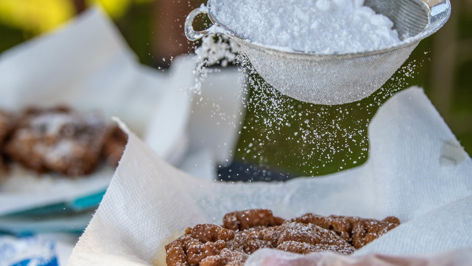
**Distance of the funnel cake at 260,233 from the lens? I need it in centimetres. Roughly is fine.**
48 centimeters or so.

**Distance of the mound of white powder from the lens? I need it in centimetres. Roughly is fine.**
48 centimeters or so.

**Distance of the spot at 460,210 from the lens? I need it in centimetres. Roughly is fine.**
44 centimeters or so.

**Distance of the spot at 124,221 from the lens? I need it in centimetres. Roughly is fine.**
49 centimeters or so.

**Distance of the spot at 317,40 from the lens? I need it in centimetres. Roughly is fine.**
47 centimeters or so.

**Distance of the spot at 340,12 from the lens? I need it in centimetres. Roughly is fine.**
50 centimeters or so.

